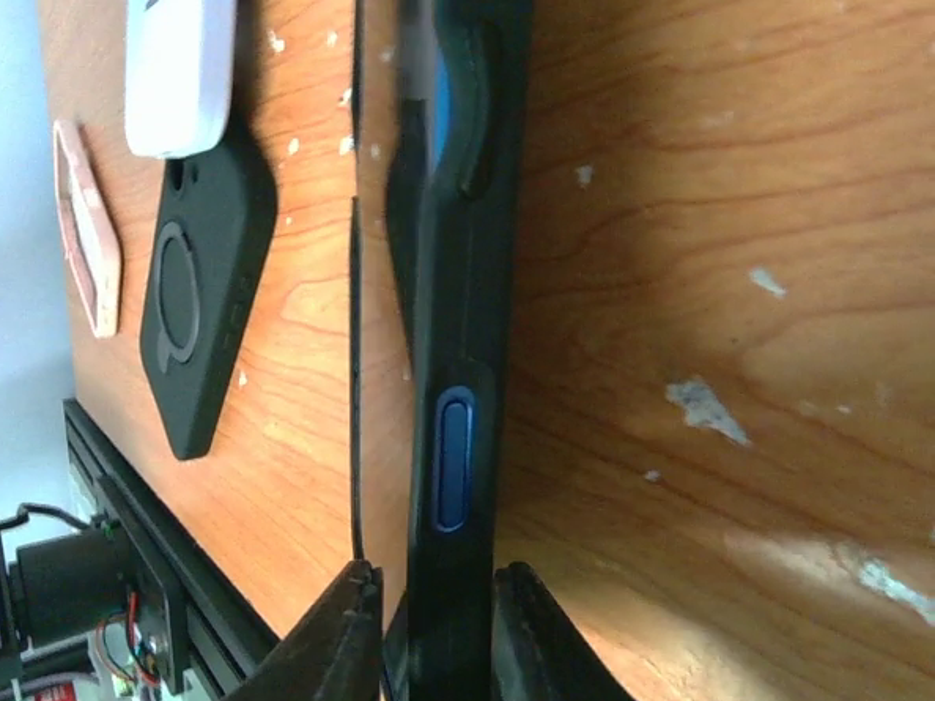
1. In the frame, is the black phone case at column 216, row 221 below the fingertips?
no
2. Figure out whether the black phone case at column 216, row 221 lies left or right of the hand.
left
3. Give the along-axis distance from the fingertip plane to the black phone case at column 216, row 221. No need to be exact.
13 centimeters
